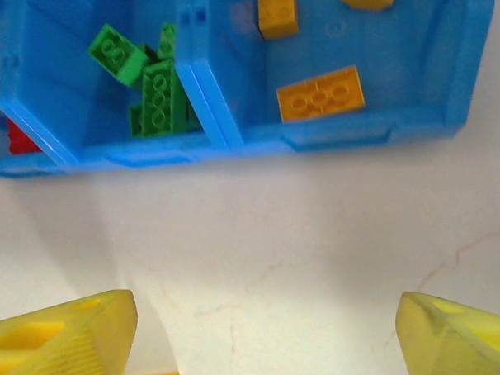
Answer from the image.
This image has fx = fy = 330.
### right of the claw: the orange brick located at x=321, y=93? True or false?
True

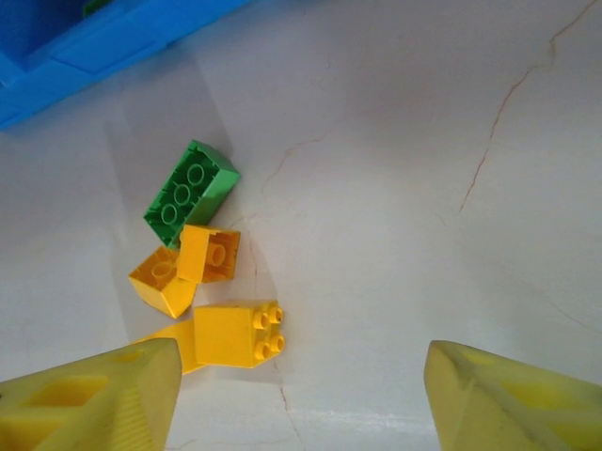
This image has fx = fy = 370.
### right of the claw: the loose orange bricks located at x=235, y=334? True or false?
False

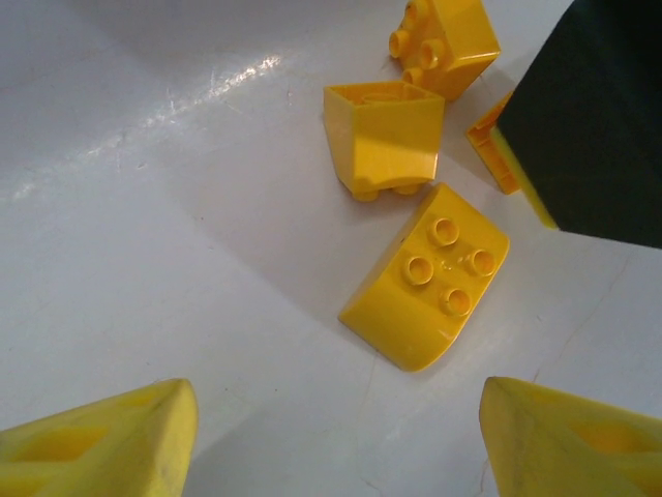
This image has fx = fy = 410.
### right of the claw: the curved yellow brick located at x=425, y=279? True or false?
True

